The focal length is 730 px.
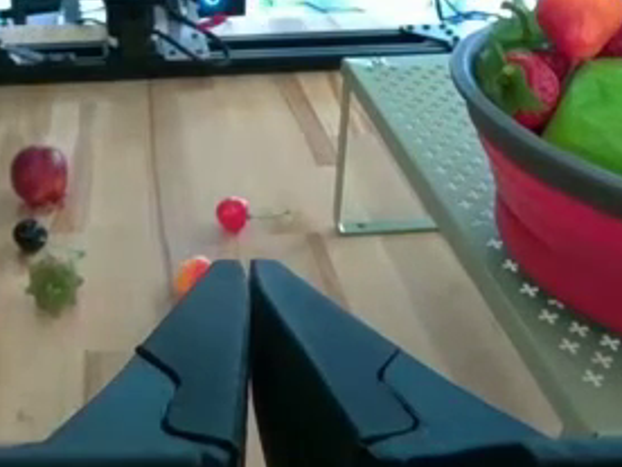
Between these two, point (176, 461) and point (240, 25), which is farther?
point (240, 25)

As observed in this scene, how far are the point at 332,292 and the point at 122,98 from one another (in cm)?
35.4

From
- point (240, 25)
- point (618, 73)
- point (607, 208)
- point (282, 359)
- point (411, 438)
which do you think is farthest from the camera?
point (240, 25)

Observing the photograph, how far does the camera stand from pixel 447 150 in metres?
0.406

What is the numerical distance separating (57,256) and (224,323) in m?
0.470

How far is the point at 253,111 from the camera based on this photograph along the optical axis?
0.732 m

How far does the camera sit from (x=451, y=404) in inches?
2.65

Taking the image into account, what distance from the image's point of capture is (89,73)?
0.763m

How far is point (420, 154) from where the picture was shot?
1.317 feet

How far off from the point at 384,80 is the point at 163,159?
9.60 inches

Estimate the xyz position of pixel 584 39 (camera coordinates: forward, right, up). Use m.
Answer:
(0.289, 0.101, 0.073)

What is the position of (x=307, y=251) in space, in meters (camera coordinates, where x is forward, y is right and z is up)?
(0.549, -0.005, -0.012)

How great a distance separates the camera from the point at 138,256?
52.8cm

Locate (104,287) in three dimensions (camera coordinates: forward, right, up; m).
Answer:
(0.494, -0.142, -0.037)

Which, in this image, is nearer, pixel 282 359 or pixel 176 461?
pixel 176 461

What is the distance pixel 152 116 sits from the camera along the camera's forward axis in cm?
70.9

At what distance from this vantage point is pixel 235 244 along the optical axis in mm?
549

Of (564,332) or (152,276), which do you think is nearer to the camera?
(564,332)

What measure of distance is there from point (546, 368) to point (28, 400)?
0.280m

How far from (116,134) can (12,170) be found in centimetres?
13.7

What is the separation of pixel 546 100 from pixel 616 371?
0.099m

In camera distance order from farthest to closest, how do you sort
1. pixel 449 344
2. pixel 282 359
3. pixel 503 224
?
pixel 449 344 → pixel 503 224 → pixel 282 359

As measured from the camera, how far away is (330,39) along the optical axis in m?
0.851
